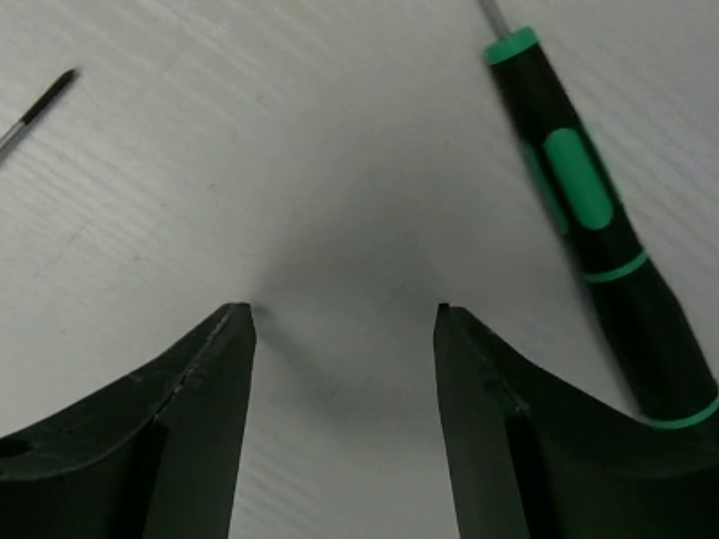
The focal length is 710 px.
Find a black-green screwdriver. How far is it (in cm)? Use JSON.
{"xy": [644, 327], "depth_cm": 14.5}
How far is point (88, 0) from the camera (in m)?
0.137
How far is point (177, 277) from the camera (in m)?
0.153
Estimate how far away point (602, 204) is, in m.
0.139
